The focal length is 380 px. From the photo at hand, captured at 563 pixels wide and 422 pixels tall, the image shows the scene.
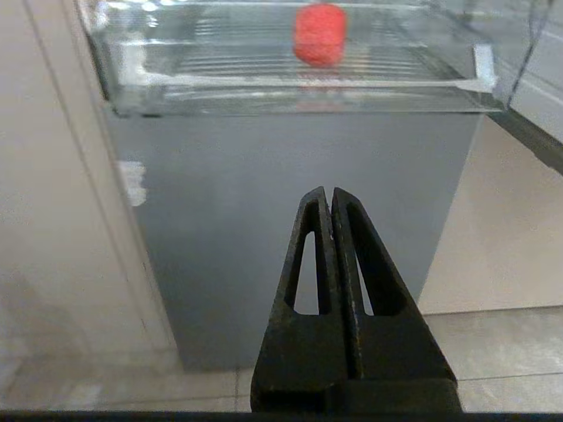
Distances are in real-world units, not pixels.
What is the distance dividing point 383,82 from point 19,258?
2.853 feet

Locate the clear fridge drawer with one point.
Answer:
[296, 97]

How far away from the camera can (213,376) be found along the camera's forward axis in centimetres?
106.3

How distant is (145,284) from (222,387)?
368mm

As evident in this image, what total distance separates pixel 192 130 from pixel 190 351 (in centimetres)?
66.0

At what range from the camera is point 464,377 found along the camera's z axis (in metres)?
1.023

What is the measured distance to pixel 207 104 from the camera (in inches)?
16.64

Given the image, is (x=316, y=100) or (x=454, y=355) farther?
(x=454, y=355)

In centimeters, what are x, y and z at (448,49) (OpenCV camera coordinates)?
(20.1, -19.4, 44.5)

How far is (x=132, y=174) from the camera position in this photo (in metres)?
0.632

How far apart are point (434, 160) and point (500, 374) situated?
2.408 feet

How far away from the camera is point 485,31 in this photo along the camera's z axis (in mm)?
425

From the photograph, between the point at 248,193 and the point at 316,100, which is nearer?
the point at 316,100

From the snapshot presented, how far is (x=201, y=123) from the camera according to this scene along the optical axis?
0.586 meters

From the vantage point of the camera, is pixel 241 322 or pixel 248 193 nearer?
pixel 248 193

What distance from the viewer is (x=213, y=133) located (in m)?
0.598

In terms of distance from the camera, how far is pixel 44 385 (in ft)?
3.490

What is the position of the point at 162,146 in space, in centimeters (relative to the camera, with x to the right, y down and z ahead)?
(-18.7, -10.2, 60.5)
